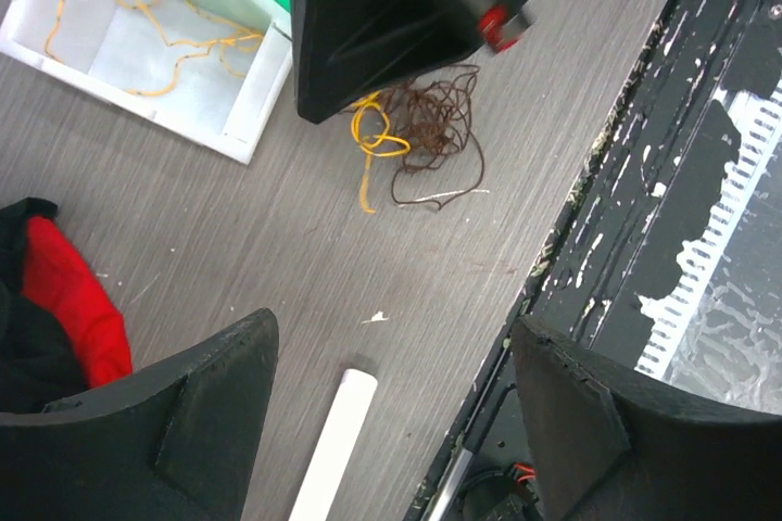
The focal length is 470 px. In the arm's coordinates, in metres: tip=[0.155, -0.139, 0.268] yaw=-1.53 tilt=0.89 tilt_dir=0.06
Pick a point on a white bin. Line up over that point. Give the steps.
White bin: at (108, 46)
Where the gripper would land: (406, 289)
Error right in the image ≈ -0.257 m
Error up in the image ≈ 0.212 m
Image right, in the arm's axes = (cos(yaw), sin(yaw)) = (cos(-1.53), sin(-1.53)) = (0.041, -0.999)
Image up, in the arm's axes = (-sin(yaw), cos(yaw)) = (0.999, 0.041)
Move = error right × image right + error up × image up = -0.257 × (0.041, -0.999) + 0.212 × (0.999, 0.041) = (0.201, 0.265) m
New position = tip + move = (0.155, -0.139) + (0.201, 0.265) = (0.356, 0.126) m
Length of the move = √(0.201² + 0.265²) = 0.333 m
Lined up already (within 0.02 m)? 0.333 ≥ 0.02, so no
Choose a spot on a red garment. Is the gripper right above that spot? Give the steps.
Red garment: at (63, 290)
Where the gripper would land: (406, 289)
Error right in the image ≈ -0.292 m
Error up in the image ≈ 0.001 m
Image right, in the arm's axes = (cos(yaw), sin(yaw)) = (cos(-1.53), sin(-1.53)) = (0.041, -0.999)
Image up, in the arm's axes = (-sin(yaw), cos(yaw)) = (0.999, 0.041)
Move = error right × image right + error up × image up = -0.292 × (0.041, -0.999) + 0.001 × (0.999, 0.041) = (-0.011, 0.292) m
New position = tip + move = (0.155, -0.139) + (-0.011, 0.292) = (0.144, 0.153) m
Length of the move = √((-0.011)² + 0.292²) = 0.292 m
Lined up (within 0.02 m)? 0.292 ≥ 0.02, so no
